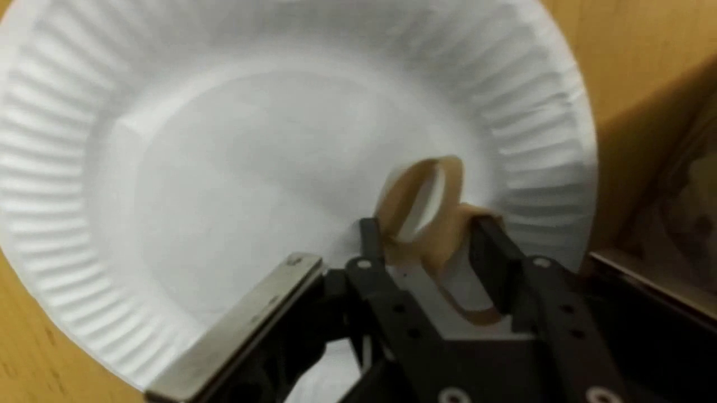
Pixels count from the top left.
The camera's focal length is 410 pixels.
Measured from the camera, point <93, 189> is 0.16 metres away.
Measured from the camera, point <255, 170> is 0.16 metres away.
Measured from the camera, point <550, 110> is 0.14 metres away.
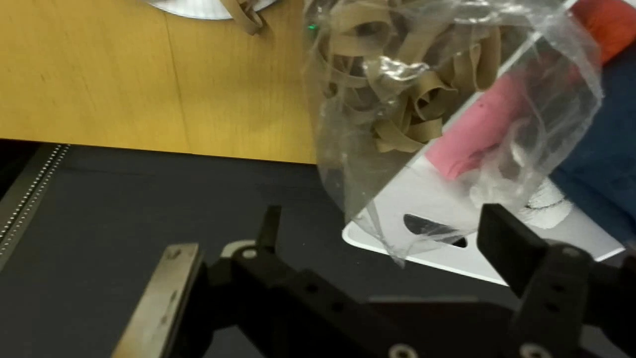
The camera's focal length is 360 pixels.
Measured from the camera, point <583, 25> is 0.31 metres away.
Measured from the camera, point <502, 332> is 0.09 metres away.
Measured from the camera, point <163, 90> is 0.43 metres away.
